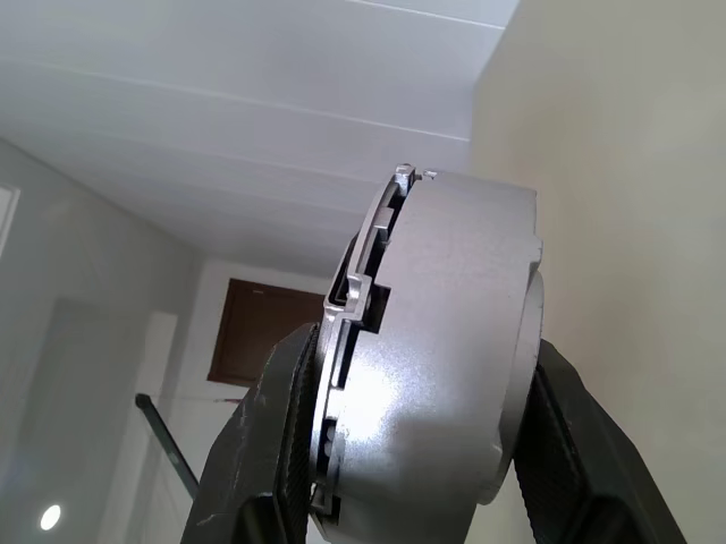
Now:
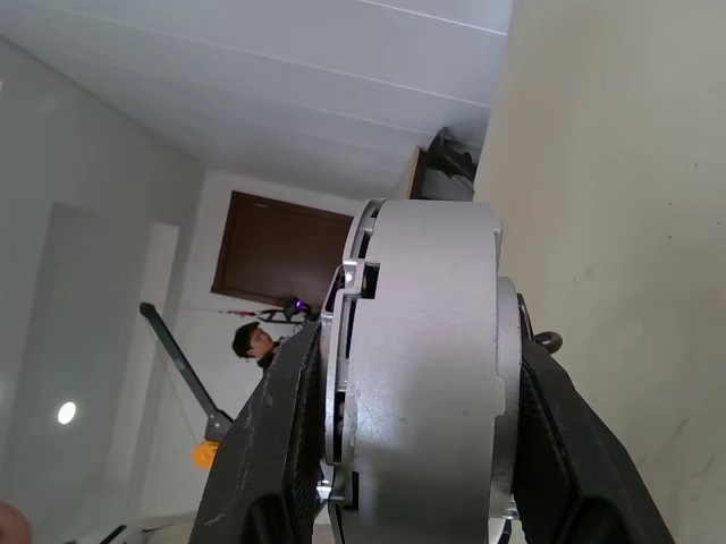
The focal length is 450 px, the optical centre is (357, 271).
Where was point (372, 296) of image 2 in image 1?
moved
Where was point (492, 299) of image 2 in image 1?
moved
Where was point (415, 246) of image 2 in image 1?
moved
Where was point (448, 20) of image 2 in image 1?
[419, 130]
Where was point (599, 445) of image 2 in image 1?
on the gripper
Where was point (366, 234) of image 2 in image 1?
on the gripper
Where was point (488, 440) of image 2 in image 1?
on the gripper
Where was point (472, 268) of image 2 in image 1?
moved
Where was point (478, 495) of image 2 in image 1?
on the gripper
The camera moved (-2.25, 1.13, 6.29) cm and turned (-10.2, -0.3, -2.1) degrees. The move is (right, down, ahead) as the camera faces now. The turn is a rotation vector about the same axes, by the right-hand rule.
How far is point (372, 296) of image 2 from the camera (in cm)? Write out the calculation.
In image 1: it moved, so can't triangulate
Depth ≈ 8.2 cm
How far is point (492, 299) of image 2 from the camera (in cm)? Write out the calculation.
In image 1: it moved, so can't triangulate
Depth ≈ 7.6 cm
